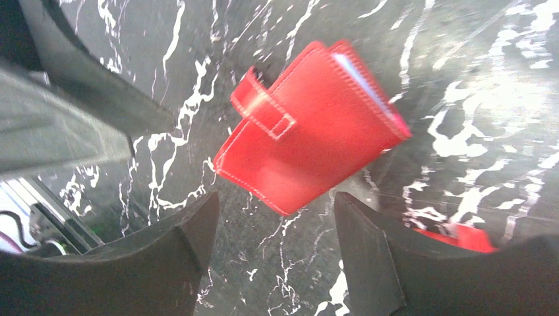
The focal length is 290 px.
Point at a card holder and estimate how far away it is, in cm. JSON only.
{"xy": [321, 123], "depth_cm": 17.2}
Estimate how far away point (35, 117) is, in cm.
12.1
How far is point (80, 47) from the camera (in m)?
0.19
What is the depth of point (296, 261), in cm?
23.7
